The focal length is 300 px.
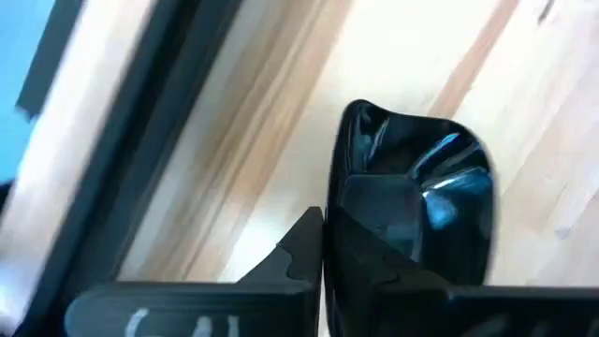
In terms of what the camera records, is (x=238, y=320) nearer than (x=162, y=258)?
Yes

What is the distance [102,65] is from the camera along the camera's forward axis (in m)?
0.08

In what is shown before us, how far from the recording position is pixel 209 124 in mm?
103

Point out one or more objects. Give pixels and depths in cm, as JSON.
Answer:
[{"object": "glossy black mini plate", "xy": [411, 187], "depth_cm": 11.1}]

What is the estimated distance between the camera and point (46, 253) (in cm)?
9.3

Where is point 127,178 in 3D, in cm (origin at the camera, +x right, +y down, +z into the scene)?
(-5.7, 0.2, 9.8)

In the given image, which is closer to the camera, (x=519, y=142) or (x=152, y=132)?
(x=152, y=132)

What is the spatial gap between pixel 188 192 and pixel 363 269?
6.9 centimetres

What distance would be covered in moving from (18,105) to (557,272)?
212 mm

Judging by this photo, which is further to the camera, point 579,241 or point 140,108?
point 579,241

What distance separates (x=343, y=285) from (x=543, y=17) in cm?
12.0

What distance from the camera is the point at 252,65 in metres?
0.10

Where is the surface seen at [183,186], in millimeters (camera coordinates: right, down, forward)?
(-42, 6, 107)

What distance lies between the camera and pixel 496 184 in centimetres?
12.2

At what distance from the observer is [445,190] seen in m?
0.11

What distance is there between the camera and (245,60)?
0.10 m

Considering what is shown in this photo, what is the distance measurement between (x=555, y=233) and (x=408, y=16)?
114mm

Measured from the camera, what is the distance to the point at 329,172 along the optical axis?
0.11m
